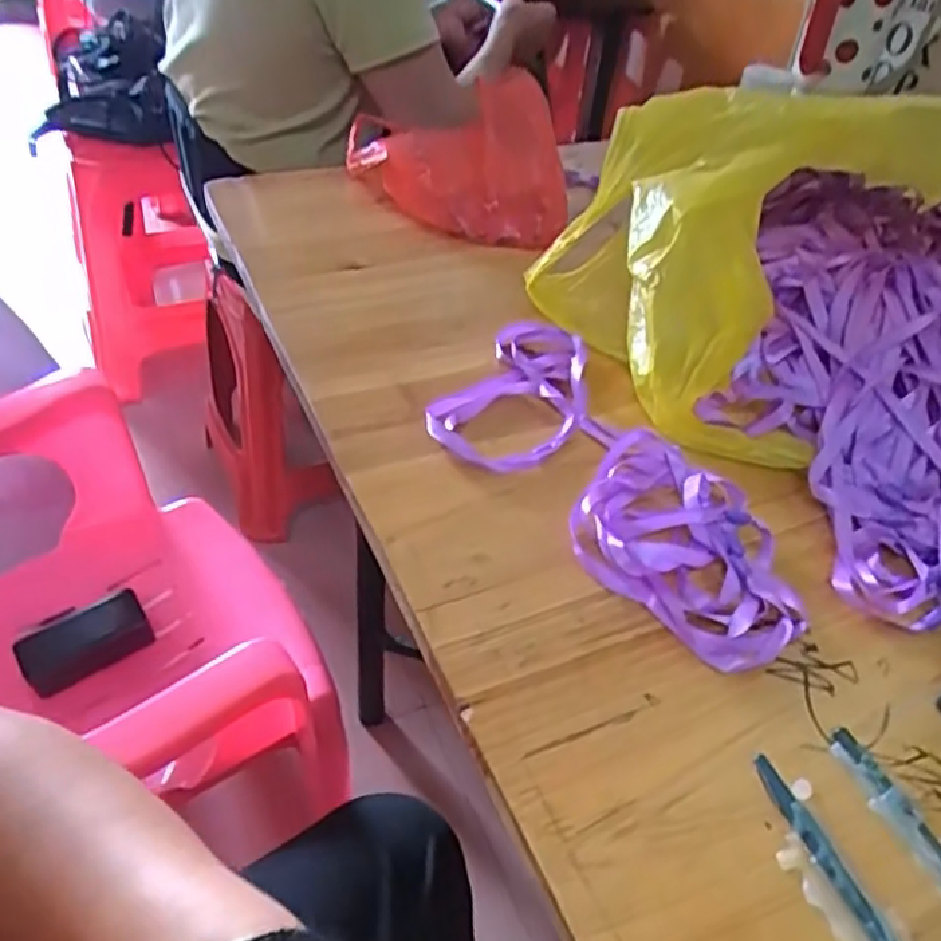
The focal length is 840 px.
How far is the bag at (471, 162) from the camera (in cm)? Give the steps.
Opposite edges: (346, 158), (560, 158)
Actual size ≈ 19.7 cm
Size in pixels = 560 − 346 = 214 px
Distance from the camera = focal length × actual size / size in pixels = 840 × 19.7 / 214 = 77.3 cm
